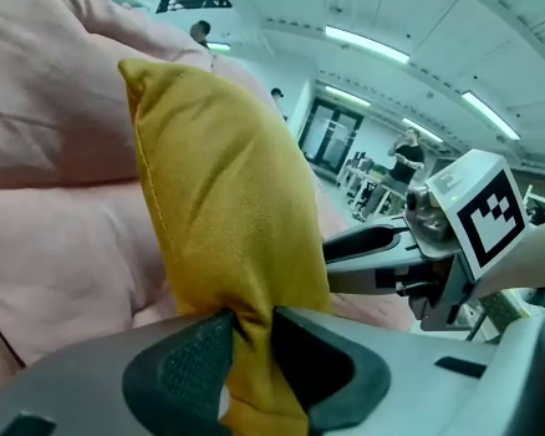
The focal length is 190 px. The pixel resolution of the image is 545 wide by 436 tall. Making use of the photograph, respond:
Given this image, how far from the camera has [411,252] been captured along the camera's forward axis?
0.450 ft

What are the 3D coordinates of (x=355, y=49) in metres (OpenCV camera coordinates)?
(1.420, -2.714, 2.310)

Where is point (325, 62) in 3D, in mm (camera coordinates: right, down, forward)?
(1314, -3585, 3562)

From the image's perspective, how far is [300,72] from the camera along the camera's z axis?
373.5 cm

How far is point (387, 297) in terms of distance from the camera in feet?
1.141

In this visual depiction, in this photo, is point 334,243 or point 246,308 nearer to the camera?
point 246,308

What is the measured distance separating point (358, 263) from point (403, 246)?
0.044 metres

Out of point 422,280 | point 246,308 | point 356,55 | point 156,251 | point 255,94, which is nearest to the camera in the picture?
point 246,308

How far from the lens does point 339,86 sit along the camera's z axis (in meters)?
4.154

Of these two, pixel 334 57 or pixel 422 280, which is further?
pixel 334 57

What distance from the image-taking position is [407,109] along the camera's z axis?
3901 millimetres

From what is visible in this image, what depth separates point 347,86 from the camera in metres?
4.103

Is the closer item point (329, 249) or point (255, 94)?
point (329, 249)

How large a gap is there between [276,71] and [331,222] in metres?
4.875

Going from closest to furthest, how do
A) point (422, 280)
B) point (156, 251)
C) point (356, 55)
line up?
1. point (422, 280)
2. point (156, 251)
3. point (356, 55)

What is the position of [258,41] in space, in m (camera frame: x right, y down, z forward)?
(-0.239, -4.164, 3.408)

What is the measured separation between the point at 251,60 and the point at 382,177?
405.7 centimetres

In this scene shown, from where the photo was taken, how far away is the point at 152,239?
190 mm

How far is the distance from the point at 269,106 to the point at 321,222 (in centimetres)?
26.5

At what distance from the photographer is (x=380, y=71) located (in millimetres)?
2966

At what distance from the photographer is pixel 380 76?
3162 mm

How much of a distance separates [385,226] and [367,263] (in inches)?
2.78

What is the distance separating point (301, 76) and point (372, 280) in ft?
16.365
